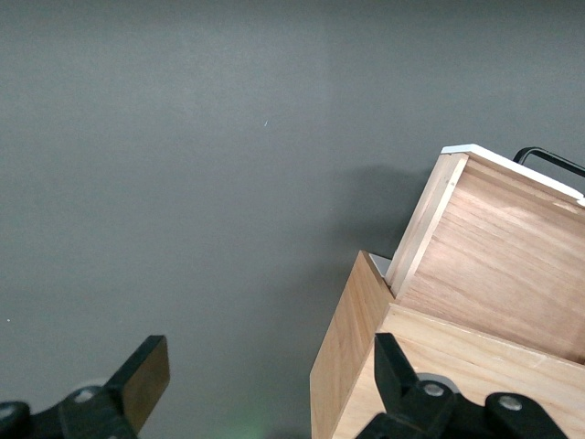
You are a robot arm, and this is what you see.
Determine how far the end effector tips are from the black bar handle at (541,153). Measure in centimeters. I'd put it at 42.1 centimeters.
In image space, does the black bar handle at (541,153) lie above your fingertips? Yes.
